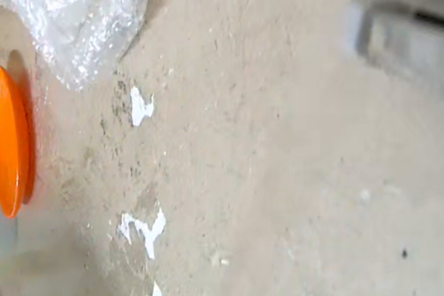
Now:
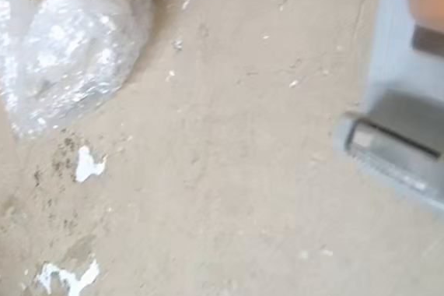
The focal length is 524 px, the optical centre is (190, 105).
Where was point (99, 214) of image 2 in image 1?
[157, 159]
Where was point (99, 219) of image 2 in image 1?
[158, 164]
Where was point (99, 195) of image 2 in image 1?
[154, 139]
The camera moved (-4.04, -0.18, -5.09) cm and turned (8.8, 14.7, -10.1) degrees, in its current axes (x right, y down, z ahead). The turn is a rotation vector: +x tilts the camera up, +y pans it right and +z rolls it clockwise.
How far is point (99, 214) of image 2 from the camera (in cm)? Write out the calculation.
Same point in image 1: (157, 159)
Lens distortion: small, but non-square pixels can throw off triangulation
Depth by eye ~ 30.5 cm
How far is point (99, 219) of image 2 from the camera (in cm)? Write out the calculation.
Same point in image 1: (158, 164)
Lens distortion: small, but non-square pixels can throw off triangulation
Depth by eye ~ 30.5 cm
